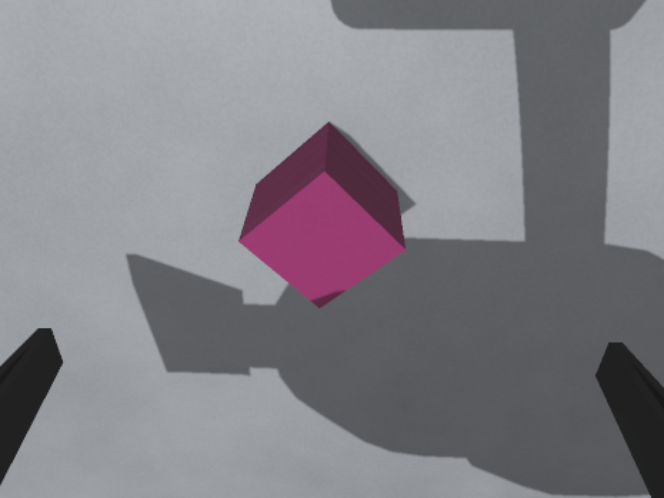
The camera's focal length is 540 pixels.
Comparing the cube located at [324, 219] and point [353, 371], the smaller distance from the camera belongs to the cube located at [324, 219].
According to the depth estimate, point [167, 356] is 5.6 inches from the camera.
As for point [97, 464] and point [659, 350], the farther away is point [97, 464].
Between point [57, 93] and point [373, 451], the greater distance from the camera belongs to point [373, 451].
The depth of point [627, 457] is 6.4 inches.
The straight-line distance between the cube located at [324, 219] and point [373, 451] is 3.9 inches.
